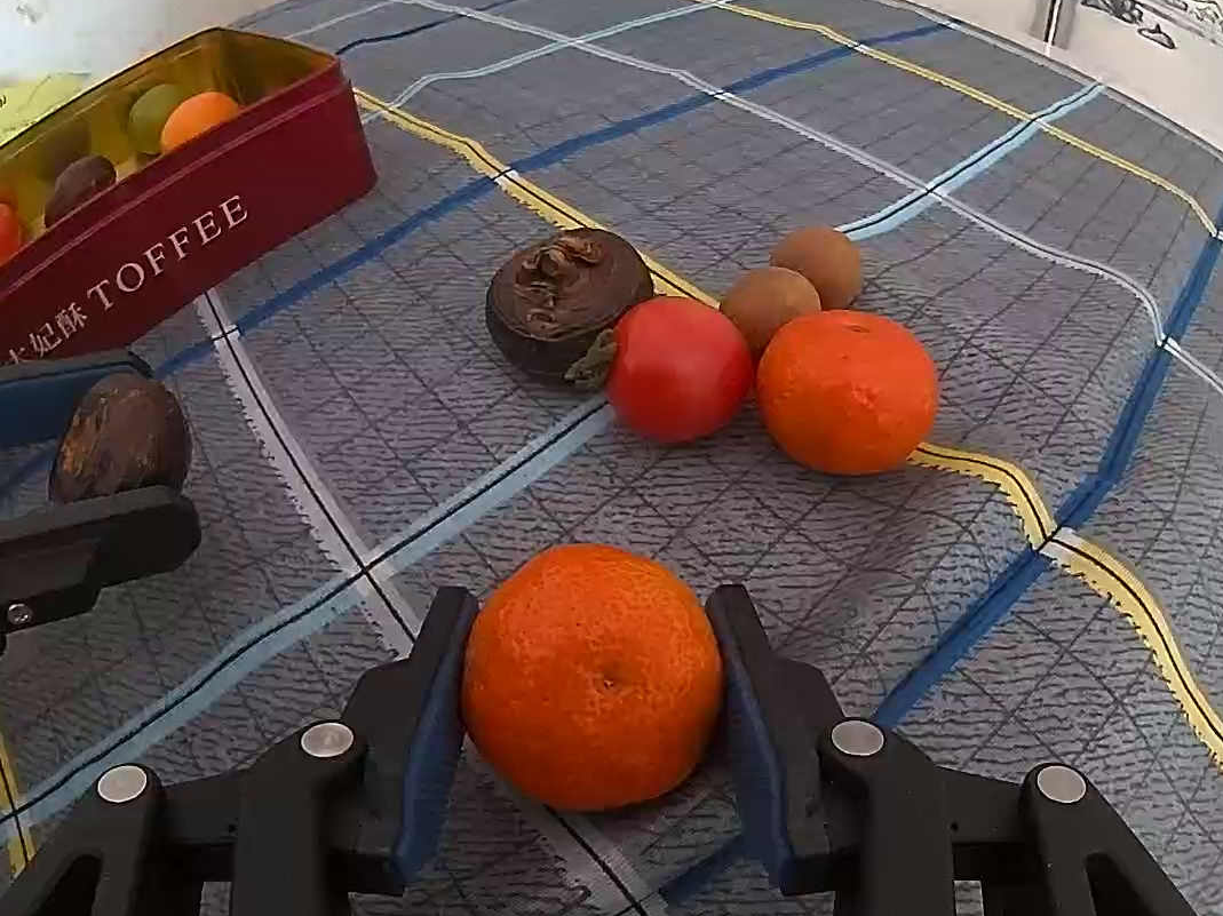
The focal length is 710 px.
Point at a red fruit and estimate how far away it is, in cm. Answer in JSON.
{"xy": [677, 382], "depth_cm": 13.9}
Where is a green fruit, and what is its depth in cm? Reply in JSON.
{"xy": [157, 103], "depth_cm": 27.7}
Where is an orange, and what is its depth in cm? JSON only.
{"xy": [595, 682], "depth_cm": 9.0}
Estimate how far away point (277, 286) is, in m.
0.210
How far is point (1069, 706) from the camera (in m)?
0.105
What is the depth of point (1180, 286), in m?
0.180
